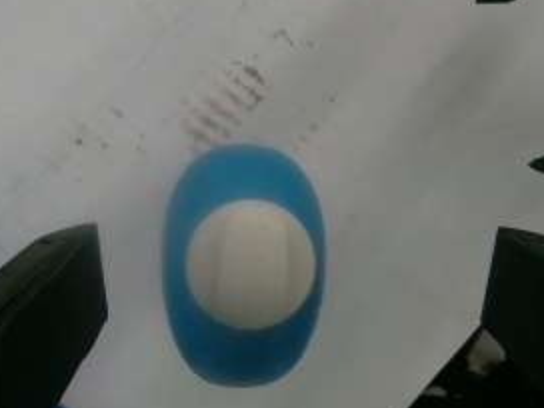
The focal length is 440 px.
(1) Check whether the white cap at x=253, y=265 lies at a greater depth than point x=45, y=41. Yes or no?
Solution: No
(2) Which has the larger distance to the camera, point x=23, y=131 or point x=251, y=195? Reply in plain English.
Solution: Point x=23, y=131 is farther.
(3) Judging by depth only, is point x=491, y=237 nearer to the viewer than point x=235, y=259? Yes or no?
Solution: No
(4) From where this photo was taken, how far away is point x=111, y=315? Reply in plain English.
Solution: The camera is 286 mm from point x=111, y=315.
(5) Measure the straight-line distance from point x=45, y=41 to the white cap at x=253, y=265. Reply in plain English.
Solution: About 260 mm apart.
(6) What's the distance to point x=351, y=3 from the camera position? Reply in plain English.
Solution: Point x=351, y=3 sits about 304 mm away.
